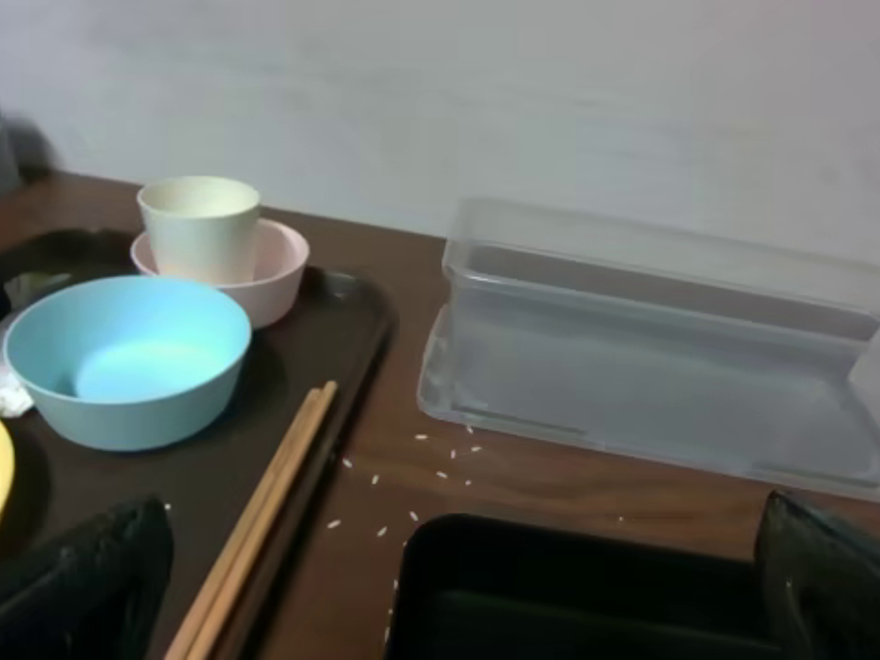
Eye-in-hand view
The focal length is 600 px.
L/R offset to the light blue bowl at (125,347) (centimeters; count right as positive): -20.1
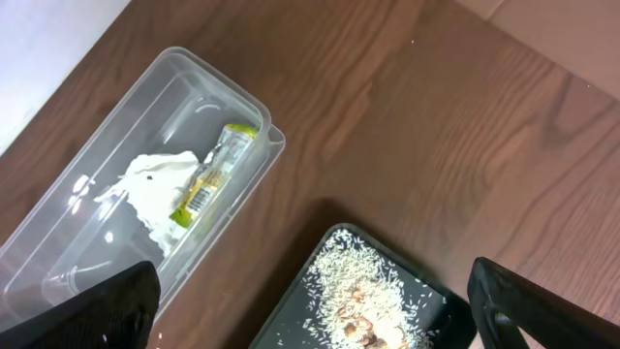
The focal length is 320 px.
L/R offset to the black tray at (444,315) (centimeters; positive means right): 15.8
